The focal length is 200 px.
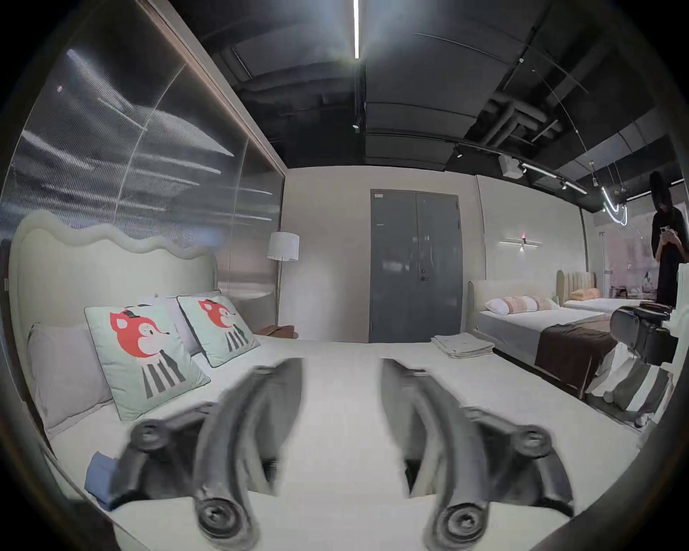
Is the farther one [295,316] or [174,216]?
[295,316]

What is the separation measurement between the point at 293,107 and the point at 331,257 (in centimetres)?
263.1

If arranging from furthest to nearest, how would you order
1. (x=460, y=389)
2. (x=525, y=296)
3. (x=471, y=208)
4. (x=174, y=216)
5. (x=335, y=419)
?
1. (x=471, y=208)
2. (x=525, y=296)
3. (x=174, y=216)
4. (x=460, y=389)
5. (x=335, y=419)

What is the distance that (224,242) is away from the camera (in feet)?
5.389

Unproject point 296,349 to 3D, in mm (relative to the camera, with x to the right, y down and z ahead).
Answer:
(-289, 443, 1142)

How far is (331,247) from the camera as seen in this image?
9.690 ft

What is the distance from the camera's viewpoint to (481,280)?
277.7 cm

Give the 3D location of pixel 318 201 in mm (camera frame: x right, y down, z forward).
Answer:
(-410, -1139, 3001)

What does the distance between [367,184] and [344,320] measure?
6.911ft

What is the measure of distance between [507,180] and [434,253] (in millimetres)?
2311

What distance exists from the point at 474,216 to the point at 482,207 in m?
0.253

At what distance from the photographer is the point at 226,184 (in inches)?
63.62

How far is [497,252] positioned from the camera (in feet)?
9.016

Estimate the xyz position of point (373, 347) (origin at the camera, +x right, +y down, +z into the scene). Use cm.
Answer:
(18.2, 45.7, 123.6)

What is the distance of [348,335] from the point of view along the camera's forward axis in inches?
113.76

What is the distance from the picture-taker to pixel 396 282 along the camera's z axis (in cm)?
288.1

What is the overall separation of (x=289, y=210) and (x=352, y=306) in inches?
69.47

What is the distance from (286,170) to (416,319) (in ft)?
10.307

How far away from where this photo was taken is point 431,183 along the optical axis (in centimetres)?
289.2

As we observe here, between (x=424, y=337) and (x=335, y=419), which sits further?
(x=424, y=337)

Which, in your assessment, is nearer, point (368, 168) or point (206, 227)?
point (206, 227)

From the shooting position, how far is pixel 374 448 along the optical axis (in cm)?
38.6

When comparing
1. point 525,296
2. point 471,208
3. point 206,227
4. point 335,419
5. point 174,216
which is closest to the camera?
point 335,419
